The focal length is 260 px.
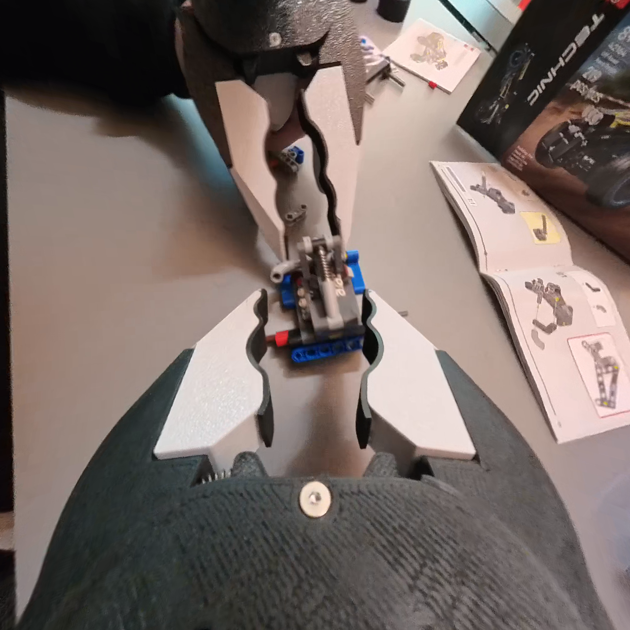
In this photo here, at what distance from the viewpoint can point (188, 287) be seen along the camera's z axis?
183 mm

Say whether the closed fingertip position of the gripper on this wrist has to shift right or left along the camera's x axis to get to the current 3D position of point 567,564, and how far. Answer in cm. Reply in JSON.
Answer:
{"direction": "right", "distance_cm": 4.3}

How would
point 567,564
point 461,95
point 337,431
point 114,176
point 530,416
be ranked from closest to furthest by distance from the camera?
point 567,564 < point 337,431 < point 530,416 < point 114,176 < point 461,95

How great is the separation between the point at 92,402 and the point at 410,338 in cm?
17.3

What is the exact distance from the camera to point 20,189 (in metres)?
0.190

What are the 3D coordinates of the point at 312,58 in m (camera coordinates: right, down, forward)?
(-0.001, -0.145, 0.150)

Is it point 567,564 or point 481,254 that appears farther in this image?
point 481,254

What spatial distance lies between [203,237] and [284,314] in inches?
3.41

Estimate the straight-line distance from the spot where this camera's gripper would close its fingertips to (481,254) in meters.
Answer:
0.167

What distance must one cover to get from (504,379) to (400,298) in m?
0.094

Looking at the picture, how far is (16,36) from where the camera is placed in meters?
0.202

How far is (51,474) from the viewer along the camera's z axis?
134mm

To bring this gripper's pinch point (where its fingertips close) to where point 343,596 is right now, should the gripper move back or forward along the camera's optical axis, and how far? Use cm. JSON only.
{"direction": "back", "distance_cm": 11.4}

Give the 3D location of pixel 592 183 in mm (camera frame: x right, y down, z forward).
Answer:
(257, -122, 245)

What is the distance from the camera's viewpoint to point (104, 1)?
0.629ft

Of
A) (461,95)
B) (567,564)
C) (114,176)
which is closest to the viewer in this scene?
(567,564)

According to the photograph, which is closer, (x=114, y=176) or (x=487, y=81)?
(x=114, y=176)

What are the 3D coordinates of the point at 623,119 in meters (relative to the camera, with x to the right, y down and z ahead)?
(0.246, -0.156, 0.211)

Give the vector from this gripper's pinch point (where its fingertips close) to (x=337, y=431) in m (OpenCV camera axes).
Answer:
(0.014, 0.086, 0.010)

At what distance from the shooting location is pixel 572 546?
47 mm

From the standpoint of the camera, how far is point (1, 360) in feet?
0.487

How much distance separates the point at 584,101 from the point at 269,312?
0.314 m

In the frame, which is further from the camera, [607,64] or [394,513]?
[607,64]

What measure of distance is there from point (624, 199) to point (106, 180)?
17.29 inches

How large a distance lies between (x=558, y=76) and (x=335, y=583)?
0.366 meters

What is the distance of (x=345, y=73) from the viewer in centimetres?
14.9

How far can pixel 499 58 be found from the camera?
0.811 ft
